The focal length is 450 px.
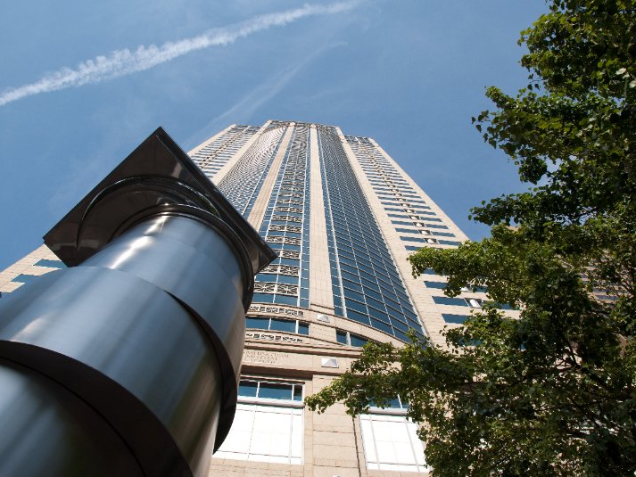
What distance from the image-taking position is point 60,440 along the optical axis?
2.42 meters

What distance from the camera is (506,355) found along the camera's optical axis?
6826mm

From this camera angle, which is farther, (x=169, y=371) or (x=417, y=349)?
(x=417, y=349)

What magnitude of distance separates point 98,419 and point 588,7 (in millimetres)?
6992

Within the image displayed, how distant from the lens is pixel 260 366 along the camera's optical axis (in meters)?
15.0

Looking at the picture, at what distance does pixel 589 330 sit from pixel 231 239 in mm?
5198

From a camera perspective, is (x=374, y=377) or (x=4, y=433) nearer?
(x=4, y=433)

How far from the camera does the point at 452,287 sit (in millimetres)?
9588

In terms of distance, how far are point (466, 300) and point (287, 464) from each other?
2109cm

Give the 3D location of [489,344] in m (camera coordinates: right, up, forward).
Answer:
(2.80, -1.73, 7.41)

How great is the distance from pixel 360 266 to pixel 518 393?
77.2ft

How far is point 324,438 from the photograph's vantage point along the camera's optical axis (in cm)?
1266

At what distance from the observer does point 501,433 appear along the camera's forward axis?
7353 millimetres

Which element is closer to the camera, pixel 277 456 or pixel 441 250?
pixel 441 250

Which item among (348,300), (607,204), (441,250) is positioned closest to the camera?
(607,204)

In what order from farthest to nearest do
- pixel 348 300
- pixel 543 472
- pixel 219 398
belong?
pixel 348 300
pixel 543 472
pixel 219 398

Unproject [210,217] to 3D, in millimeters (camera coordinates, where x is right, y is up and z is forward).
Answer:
(-1168, 234, 4963)

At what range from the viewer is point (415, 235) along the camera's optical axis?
40365mm

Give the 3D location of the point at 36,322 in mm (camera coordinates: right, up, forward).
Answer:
(-1686, -501, 2727)

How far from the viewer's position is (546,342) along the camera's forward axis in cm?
655

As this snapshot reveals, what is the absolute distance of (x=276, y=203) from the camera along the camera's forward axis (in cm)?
3867

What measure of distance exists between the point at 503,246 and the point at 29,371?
8310 mm

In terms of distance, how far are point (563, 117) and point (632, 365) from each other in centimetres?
397
